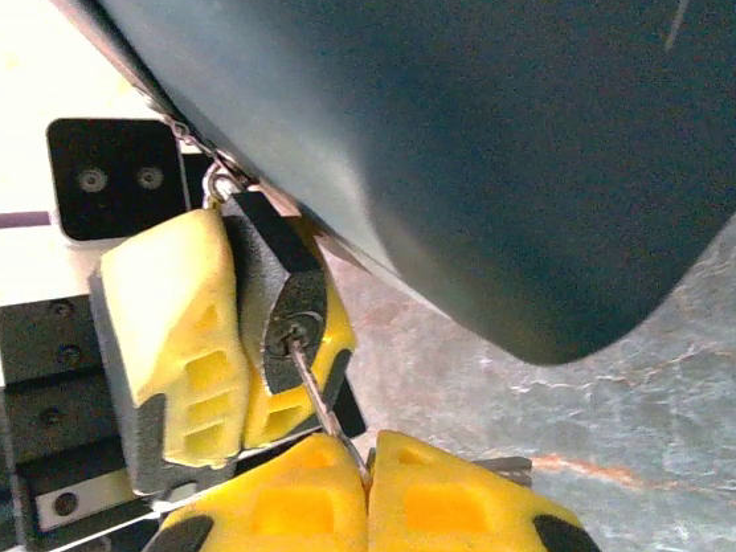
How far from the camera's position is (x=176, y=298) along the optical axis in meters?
0.100

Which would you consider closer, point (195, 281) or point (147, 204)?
point (195, 281)

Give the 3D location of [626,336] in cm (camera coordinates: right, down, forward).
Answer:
(8.8, 2.1, 17.4)

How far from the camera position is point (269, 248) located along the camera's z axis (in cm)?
9.7

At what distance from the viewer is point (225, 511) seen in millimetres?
66

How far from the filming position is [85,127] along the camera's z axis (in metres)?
0.170

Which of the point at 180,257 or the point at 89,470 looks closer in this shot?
the point at 180,257

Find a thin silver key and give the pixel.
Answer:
[323, 409]

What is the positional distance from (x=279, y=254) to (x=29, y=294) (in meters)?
0.690

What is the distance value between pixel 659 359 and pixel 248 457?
12.9 centimetres

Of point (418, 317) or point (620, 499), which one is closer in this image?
point (620, 499)

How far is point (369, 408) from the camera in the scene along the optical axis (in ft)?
1.188

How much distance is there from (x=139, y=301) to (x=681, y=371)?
0.498ft

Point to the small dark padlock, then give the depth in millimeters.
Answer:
(285, 309), 100 millimeters

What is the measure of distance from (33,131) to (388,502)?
72.8 cm

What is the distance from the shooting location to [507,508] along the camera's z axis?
6.6cm

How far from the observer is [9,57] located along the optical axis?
60.8 centimetres

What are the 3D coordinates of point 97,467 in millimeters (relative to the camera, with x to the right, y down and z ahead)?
(-78, 55, 149)

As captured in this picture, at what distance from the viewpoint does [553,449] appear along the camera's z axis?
7.91 inches
